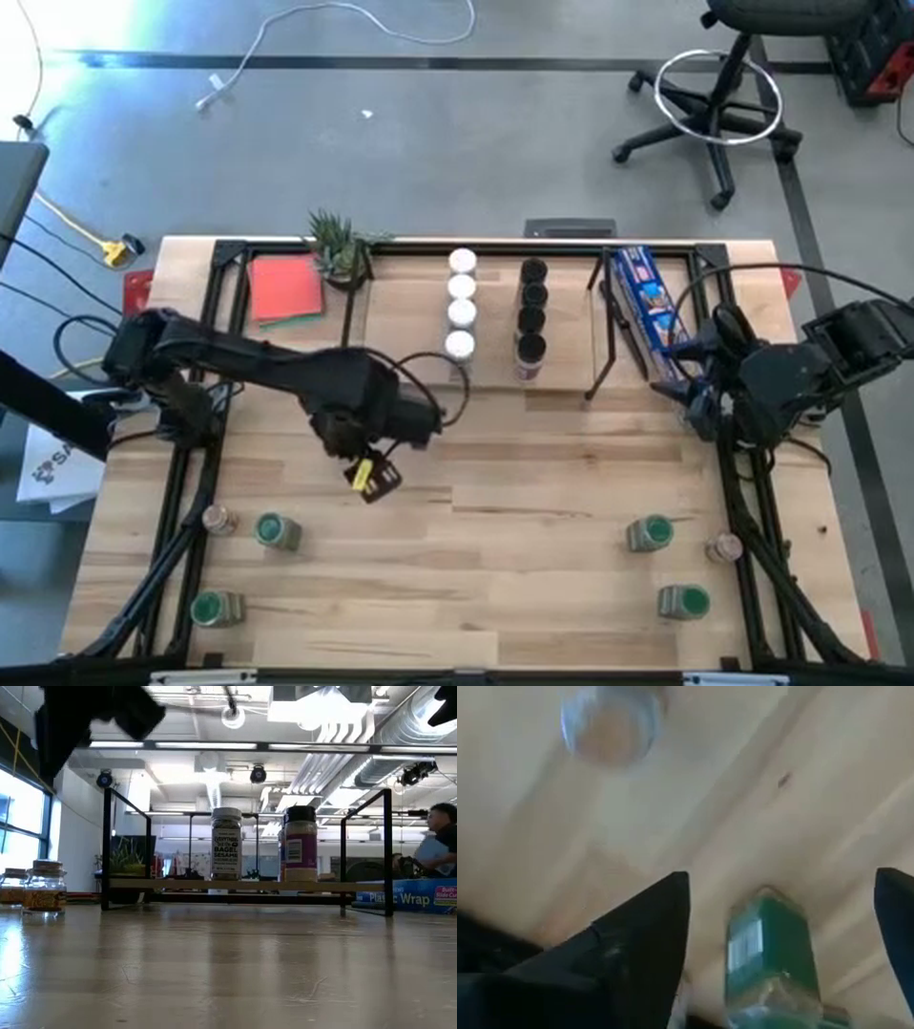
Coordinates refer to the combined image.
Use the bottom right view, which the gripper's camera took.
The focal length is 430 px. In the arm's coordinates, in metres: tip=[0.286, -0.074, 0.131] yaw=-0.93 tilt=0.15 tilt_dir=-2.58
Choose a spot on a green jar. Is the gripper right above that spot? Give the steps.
Green jar: at (767, 960)
Going straight down, the gripper lands at: (761, 719)
Gap right in the image: about 0.004 m
Gap up in the image: about -0.117 m
Image right, in the arm's axes = (cos(yaw), sin(yaw)) = (cos(-0.93), sin(-0.93)) = (0.598, -0.802)
Image up, in the arm's axes = (-sin(yaw), cos(yaw)) = (0.802, 0.598)
Move = gap right * image right + gap up * image up = 0.004 * (0.598, -0.802) + (-0.117) * (0.802, 0.598) = (-0.091, -0.073) m
New position = tip + move = (0.286, -0.074) + (-0.091, -0.073) = (0.195, -0.147) m
Length of the move = sqrt((-0.091)^2 + (-0.073)^2) = 0.117 m
Lined up (within 0.02 m)? 0.117 >= 0.02, so no
